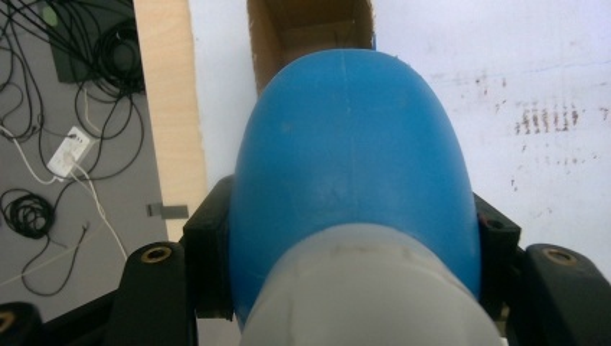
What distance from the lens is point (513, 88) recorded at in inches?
15.23

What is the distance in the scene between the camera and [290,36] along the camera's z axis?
0.406 metres

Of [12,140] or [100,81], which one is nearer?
[100,81]

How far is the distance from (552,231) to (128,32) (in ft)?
4.159

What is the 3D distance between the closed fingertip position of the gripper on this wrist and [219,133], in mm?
359

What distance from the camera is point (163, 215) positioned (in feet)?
1.606

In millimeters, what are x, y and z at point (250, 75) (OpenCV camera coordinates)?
(-76, -133, 424)

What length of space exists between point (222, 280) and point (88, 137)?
1377mm

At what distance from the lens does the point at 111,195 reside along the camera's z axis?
1204 millimetres

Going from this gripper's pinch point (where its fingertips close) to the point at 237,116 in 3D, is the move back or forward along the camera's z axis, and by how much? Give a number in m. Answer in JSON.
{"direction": "forward", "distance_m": 0.320}

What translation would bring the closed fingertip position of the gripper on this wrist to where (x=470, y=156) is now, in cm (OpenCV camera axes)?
(20.4, -3.0, 29.0)

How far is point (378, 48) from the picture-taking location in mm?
401

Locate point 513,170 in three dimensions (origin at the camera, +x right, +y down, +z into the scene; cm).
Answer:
(26.7, -0.4, 40.0)

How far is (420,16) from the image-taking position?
38.9 centimetres

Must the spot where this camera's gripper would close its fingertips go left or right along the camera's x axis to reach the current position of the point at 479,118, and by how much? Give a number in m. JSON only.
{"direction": "right", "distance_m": 0.211}

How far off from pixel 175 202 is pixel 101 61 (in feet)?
2.957

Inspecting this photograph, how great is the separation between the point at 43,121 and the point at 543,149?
154.7 centimetres

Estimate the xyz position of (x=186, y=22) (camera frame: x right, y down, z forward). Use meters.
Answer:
(-0.169, -0.214, 0.440)

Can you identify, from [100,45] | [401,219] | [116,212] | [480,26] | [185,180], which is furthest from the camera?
[116,212]

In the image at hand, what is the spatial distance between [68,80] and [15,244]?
0.743m

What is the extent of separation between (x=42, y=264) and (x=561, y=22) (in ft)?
5.816

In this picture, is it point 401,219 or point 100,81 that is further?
point 100,81

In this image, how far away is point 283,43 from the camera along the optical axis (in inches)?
16.04

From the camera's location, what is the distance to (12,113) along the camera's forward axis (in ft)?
3.977

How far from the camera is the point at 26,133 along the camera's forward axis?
1.214m

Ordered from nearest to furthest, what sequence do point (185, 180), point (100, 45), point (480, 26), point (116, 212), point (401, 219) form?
point (401, 219) < point (480, 26) < point (185, 180) < point (100, 45) < point (116, 212)

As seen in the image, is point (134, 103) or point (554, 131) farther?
point (134, 103)
